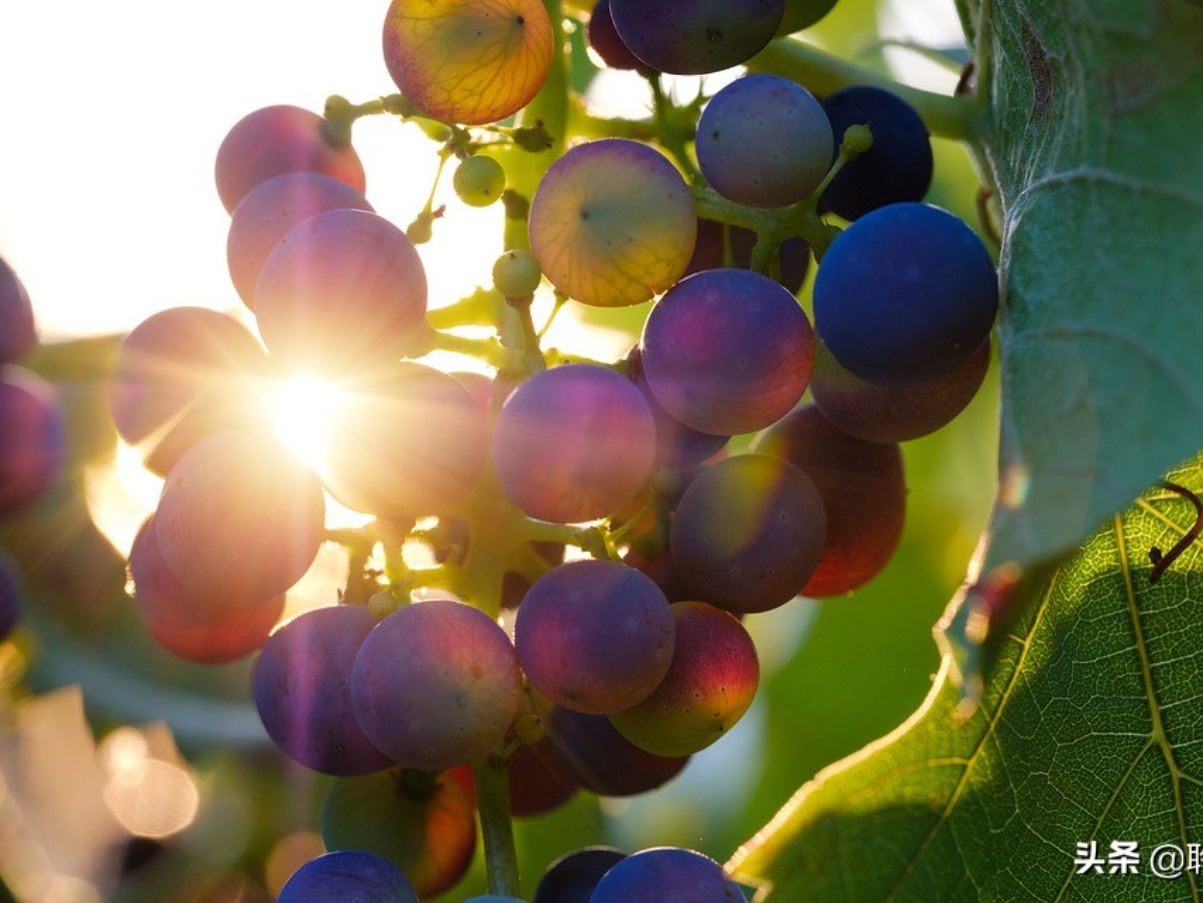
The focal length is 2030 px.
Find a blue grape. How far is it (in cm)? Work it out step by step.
Position in the image: (906, 295)
Endpoints: (831, 350), (979, 240)
Apparent span = √((979 - 831)² + (350 - 240)²) = 184 px
Actual span ≈ 1.4 cm
Depth = focal length × actual span / apparent span = 2030 × 1.4 / 184 = 15.4 cm
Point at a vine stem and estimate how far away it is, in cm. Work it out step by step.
Position in the image: (849, 75)
Endpoints: (762, 52), (976, 123)
Apparent span = √((976 - 762)² + (123 - 52)²) = 225 px
Actual span ≈ 2.1 cm
Depth = focal length × actual span / apparent span = 2030 × 2.1 / 225 = 18.9 cm
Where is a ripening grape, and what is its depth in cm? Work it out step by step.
Position in the image: (844, 495)
Endpoints: (810, 405), (873, 576)
Apparent span = √((873 - 810)² + (576 - 405)²) = 182 px
Actual span ≈ 1.6 cm
Depth = focal length × actual span / apparent span = 2030 × 1.6 / 182 = 17.8 cm
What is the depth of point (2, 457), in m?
0.19
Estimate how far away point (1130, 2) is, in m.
0.14
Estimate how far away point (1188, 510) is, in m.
0.17
